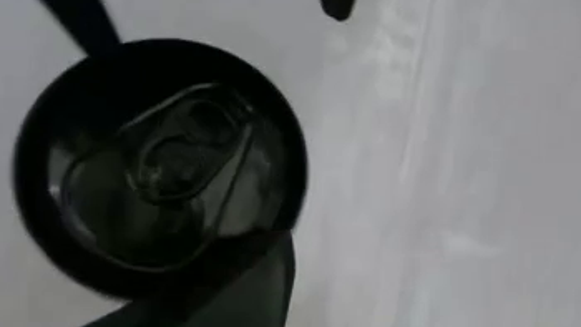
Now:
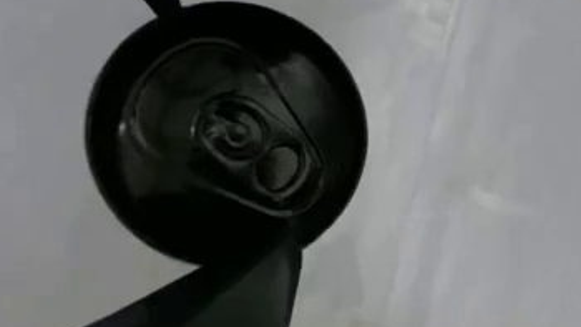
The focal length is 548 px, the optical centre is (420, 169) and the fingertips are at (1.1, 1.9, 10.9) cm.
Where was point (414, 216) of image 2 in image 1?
[386, 262]
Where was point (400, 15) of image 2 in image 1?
[363, 65]
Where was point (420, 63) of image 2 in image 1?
[386, 111]
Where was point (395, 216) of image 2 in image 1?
[367, 263]
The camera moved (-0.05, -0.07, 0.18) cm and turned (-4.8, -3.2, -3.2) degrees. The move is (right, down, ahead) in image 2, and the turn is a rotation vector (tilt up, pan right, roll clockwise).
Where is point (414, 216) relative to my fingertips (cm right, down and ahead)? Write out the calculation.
Match in image 1: (386, 262)
Lens distortion: small
With the camera's turn undone = (386, 262) rotated by (4.8, 3.2, 3.2) degrees = (413, 214)
Shift in y = 214 - 216 = -2 px, too small to triangulate
Estimated depth ≈ 28.2 cm
Right of the camera = (x - centre x) × depth / focal length = (414 - 420) × 28.2 / 548 = -0.3 cm
Down from the camera = (y - centre y) × depth / focal length = (216 - 169) × 28.2 / 548 = 2.4 cm
Offset = (right, down, depth) - fingertips = (-0.3, 2.4, 28.2) - (1.1, 1.9, 10.9) = (-1.4, 0.5, 17.3) cm
Would the fingertips close on that exact spot? no
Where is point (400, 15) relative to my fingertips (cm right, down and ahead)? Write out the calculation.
Match in image 1: (363, 65)
Lens distortion: small
With the camera's turn undone = (363, 65) rotated by (4.8, 3.2, 3.2) degrees = (400, 15)
Shift in x = 400 - 400 = 0 px, too small to triangulate
Estimated depth ≈ 29.3 cm
Right of the camera = (x - centre x) × depth / focal length = (400 - 420) × 29.3 / 548 = -1.1 cm
Down from the camera = (y - centre y) × depth / focal length = (15 - 169) × 29.3 / 548 = -8.2 cm
Offset = (right, down, depth) - fingertips = (-1.1, -8.2, 29.3) - (1.1, 1.9, 10.9) = (-2.2, -10.1, 18.4) cm
Would the fingertips close on that exact spot? no
